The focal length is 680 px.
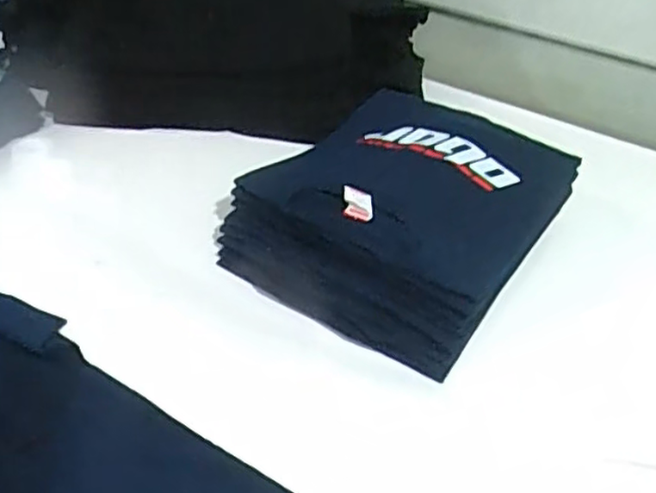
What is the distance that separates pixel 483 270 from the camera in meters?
0.699

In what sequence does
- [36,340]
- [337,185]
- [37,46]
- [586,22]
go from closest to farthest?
[36,340] < [337,185] < [37,46] < [586,22]

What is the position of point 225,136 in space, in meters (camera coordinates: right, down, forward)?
(-0.145, -0.156, 0.962)

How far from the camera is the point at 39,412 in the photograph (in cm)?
60.8

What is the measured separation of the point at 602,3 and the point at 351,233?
70.9 cm

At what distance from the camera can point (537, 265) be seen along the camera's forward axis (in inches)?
30.83

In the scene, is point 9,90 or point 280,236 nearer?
point 280,236

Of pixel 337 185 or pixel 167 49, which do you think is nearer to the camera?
pixel 337 185

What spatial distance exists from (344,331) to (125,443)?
0.249 metres

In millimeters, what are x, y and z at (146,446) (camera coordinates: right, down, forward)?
(-158, 175, 588)

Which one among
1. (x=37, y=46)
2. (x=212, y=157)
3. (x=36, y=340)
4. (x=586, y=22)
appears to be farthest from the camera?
(x=586, y=22)

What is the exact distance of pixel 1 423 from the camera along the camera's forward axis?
603 millimetres

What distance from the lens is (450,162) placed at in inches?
30.63

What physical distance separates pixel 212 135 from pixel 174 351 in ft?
1.098

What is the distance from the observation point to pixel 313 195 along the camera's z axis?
728 mm

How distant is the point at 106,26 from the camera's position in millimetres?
1018

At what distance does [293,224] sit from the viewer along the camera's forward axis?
2.387 ft

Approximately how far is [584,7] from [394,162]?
1.883 ft

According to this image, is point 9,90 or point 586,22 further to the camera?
point 586,22

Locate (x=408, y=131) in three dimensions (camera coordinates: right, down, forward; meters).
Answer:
(0.098, -0.140, 0.833)

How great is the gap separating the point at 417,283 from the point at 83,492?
1.196 feet

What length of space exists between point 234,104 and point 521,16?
0.520 meters

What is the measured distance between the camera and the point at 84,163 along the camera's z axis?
0.918m
